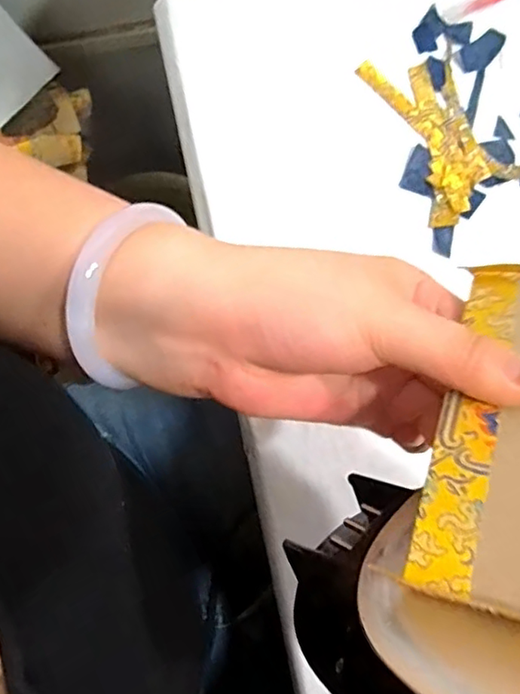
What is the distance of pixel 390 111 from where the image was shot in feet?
1.419

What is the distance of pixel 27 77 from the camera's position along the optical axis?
2.480 feet

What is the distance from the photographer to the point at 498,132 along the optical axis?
1.403ft

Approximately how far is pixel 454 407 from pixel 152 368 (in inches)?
4.93

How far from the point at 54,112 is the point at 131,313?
637mm

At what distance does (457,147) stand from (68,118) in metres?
0.548

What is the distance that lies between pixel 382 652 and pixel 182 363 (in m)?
0.129

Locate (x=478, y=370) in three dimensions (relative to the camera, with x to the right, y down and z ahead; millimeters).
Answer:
(75, 8, 199)

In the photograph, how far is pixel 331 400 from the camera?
258 mm

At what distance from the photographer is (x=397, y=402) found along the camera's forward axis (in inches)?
10.14

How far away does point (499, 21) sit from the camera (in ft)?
1.478

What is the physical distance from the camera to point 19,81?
2.477ft

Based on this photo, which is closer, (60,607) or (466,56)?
(60,607)

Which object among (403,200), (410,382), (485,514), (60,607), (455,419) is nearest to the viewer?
(485,514)

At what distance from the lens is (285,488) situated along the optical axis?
0.368m

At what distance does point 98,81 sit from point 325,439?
29.01 inches

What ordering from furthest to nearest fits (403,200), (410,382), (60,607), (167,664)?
1. (403,200)
2. (167,664)
3. (60,607)
4. (410,382)

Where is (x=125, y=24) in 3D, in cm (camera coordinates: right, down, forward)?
(-18.0, -43.0, 80.6)

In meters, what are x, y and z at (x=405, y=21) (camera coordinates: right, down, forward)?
(0.109, -0.243, 0.449)

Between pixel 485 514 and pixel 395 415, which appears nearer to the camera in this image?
pixel 485 514

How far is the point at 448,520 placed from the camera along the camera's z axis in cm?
19.1

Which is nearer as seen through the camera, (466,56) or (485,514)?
(485,514)

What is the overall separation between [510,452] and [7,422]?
223mm
